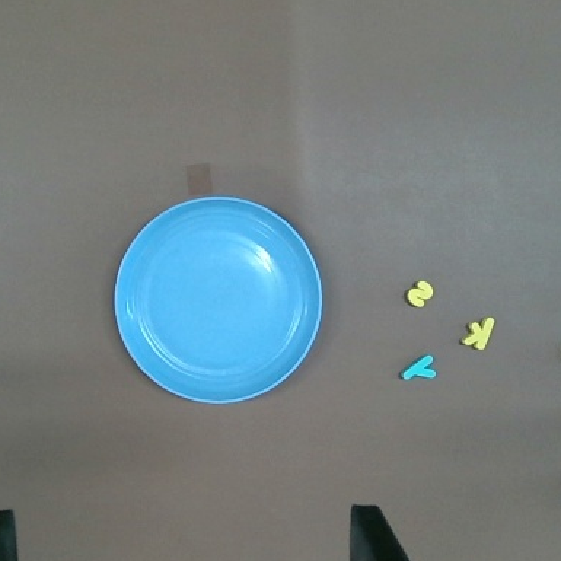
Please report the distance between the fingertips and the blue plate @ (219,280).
Roughly 40.0 centimeters
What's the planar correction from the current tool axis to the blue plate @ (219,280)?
Right 0.7 centimeters, up 5.2 centimeters
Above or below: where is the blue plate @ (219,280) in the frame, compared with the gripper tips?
Above
